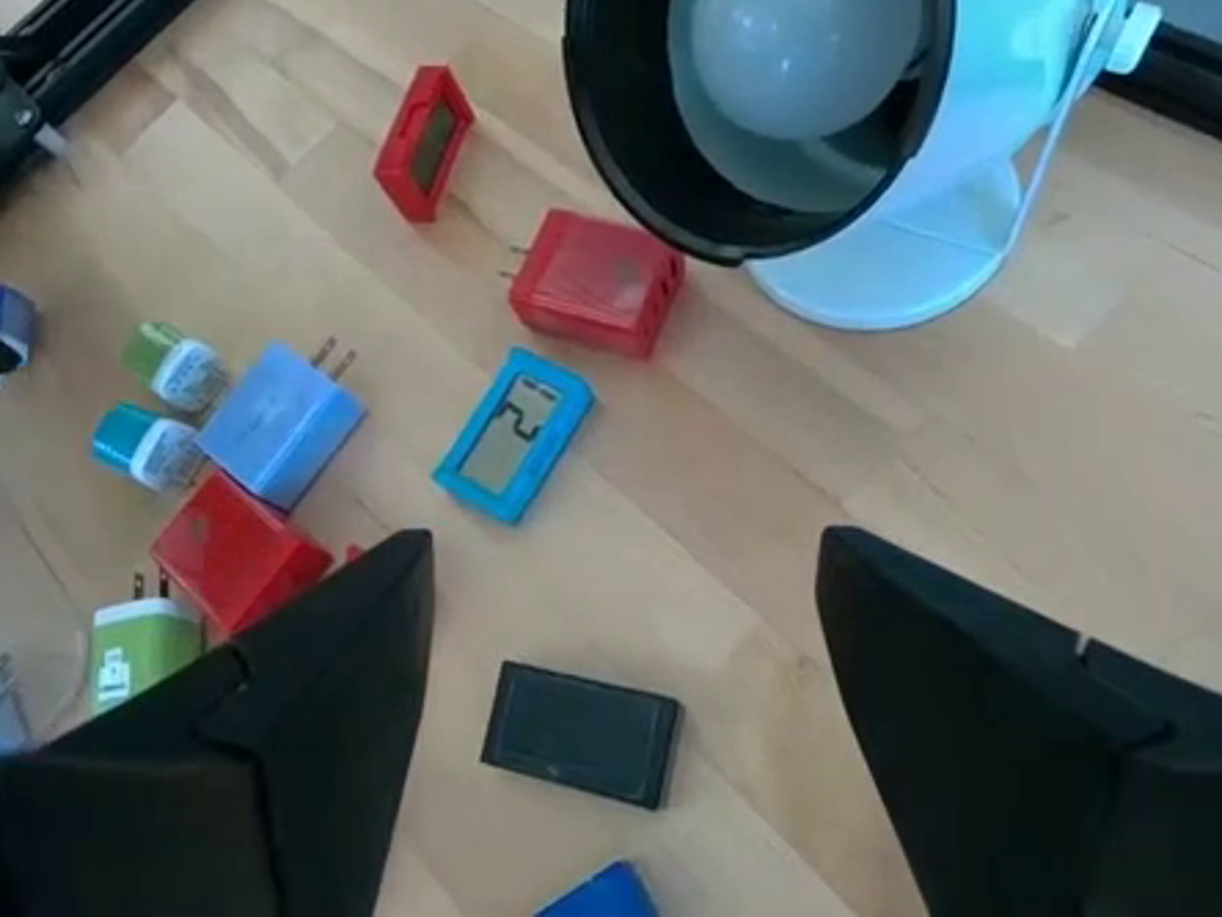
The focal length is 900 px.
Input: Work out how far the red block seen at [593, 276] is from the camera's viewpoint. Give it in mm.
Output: Its depth is about 348 millimeters.
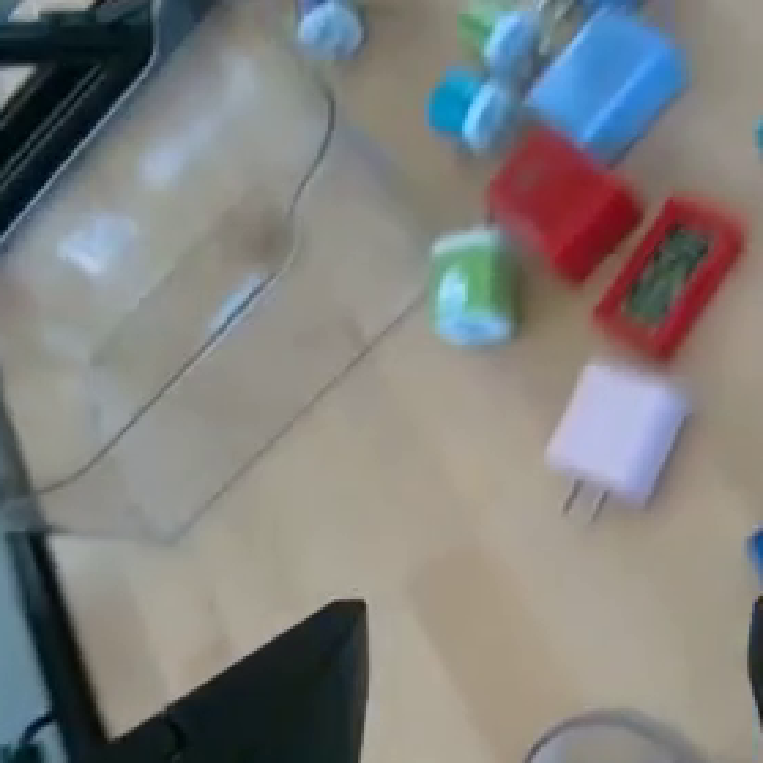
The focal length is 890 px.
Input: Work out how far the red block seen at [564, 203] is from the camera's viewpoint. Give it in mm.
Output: Its depth is about 377 millimeters.
